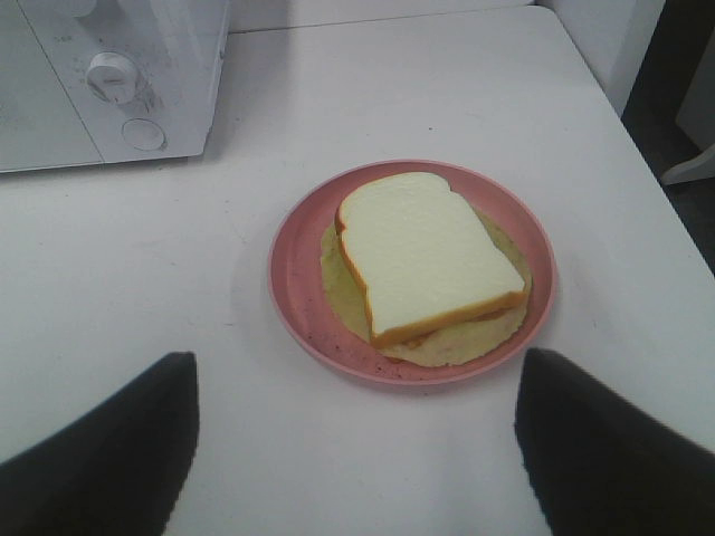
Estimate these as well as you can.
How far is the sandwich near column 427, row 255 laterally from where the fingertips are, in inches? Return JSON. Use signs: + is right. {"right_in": 2.1}
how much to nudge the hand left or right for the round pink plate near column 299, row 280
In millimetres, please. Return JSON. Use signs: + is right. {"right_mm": -39}
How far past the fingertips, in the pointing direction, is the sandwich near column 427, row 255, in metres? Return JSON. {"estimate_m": 0.253}
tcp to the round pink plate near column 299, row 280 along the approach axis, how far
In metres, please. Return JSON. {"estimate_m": 0.291}
